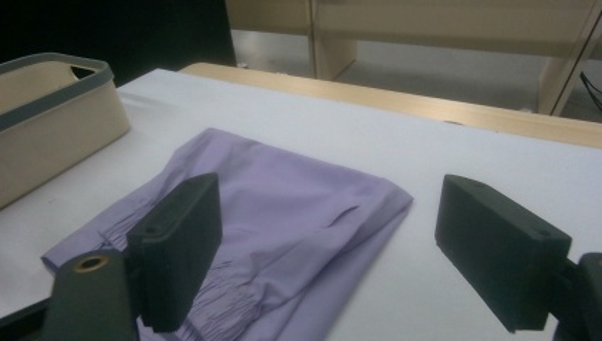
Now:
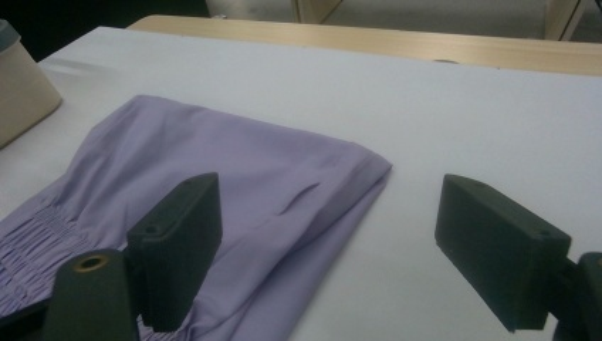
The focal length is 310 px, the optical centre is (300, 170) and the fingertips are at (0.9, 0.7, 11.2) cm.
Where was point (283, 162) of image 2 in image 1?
[326, 189]
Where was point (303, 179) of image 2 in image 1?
[344, 203]
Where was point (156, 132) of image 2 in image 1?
[226, 158]
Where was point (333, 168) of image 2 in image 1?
[369, 196]
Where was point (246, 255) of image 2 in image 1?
[306, 252]
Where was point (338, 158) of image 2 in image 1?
[372, 189]
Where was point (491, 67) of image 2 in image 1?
[491, 130]
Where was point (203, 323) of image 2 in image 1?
[271, 301]
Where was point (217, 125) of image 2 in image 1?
[272, 157]
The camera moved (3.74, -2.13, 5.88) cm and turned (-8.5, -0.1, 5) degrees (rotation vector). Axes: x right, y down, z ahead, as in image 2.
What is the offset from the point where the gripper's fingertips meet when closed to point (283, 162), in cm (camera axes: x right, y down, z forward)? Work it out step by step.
Match in image 1: (326, 189)
Lens distortion: small
Without the rotation = (326, 189) rotated by (8.5, 0.1, -5) degrees = (326, 141)
Disparity in x = 326 - 283 = 43 px
Pixels from centre = 326 - 300 = 26 px
Depth = (focal length × move right - pixels from centre × move ahead) / disparity = (310 × 3.74 - 26 × 5.88) / 43 = (1159.4 - 152.88) / 43 = 1006.52 / 43 = 23.4 cm
Right of the camera = (x - centre x) × depth / focal length = (283 - 300) × 23.4 / 310 = -1.3 cm
Down from the camera = (y - centre y) × depth / focal length = (162 - 170) × 23.4 / 310 = -0.6 cm
Offset = (right, down, depth) - fingertips = (-1.3, -0.6, 23.4) - (0.9, 0.7, 11.2) = (-2.2, -1.3, 12.2) cm
Would closing now pinch that exact spot? no
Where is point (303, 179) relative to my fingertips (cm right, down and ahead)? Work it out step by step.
Match in image 1: (344, 203)
Lens distortion: small
Without the rotation = (344, 203) rotated by (8.5, 0.1, -5) degrees = (345, 153)
Disparity in x = 345 - 303 = 42 px
Pixels from centre = 345 - 300 = 45 px
Depth = (focal length × move right - pixels from centre × move ahead) / disparity = (310 × 3.74 - 45 × 5.88) / 42 = (1159.4 - 264.6) / 42 = 894.8 / 42 = 21.3 cm
Right of the camera = (x - centre x) × depth / focal length = (303 - 300) × 21.3 / 310 = 0.2 cm
Down from the camera = (y - centre y) × depth / focal length = (179 - 170) × 21.3 / 310 = 0.6 cm
Offset = (right, down, depth) - fingertips = (0.2, 0.6, 21.3) - (0.9, 0.7, 11.2) = (-0.7, -0.1, 10.1) cm
Would closing now pinch that exact spot? no
